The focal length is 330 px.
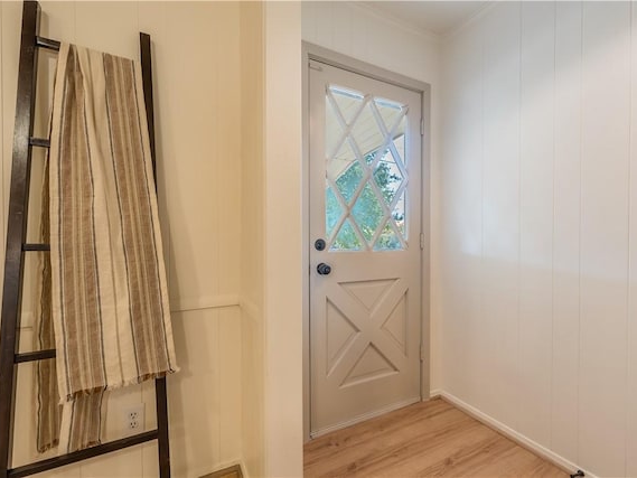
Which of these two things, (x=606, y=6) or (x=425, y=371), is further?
(x=425, y=371)

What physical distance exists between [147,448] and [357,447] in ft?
3.49

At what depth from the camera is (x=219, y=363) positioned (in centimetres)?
152

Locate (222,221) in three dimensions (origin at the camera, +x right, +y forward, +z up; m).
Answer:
(-0.44, 1.51, 0.08)

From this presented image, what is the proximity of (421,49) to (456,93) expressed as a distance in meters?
0.38

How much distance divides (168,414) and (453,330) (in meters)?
1.76

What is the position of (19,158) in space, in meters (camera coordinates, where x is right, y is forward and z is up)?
(-1.00, 1.11, 0.27)

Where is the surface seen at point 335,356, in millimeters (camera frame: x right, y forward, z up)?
(101, 1979, -705)

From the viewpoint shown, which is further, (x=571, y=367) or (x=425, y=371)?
(x=425, y=371)

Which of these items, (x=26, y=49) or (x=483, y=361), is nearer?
(x=26, y=49)

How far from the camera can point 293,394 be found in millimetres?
1215

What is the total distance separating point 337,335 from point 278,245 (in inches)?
39.4

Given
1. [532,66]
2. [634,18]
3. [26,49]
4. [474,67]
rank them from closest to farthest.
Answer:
1. [26,49]
2. [634,18]
3. [532,66]
4. [474,67]

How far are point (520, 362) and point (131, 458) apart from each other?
6.38 ft

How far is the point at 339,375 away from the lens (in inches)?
78.2

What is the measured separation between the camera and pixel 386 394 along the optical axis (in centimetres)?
216

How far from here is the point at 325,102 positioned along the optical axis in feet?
6.24

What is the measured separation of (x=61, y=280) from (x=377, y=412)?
1869 millimetres

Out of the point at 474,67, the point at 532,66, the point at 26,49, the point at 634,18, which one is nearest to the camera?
the point at 26,49

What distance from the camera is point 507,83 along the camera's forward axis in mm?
1864

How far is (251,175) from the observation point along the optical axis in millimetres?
1360

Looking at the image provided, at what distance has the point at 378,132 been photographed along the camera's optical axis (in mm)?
2097

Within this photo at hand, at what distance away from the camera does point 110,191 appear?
1.20 meters
